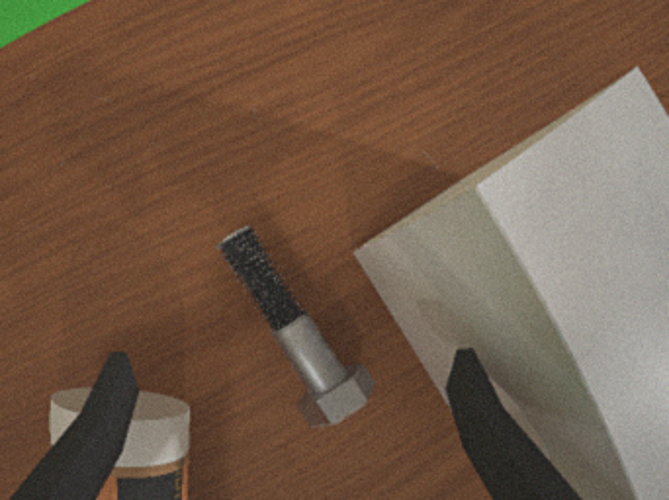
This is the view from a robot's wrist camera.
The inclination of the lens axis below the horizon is 78°.
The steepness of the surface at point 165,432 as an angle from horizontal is 52°.
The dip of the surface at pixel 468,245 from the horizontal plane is 90°.
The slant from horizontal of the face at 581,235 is 0°.
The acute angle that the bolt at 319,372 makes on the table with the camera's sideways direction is 57°.
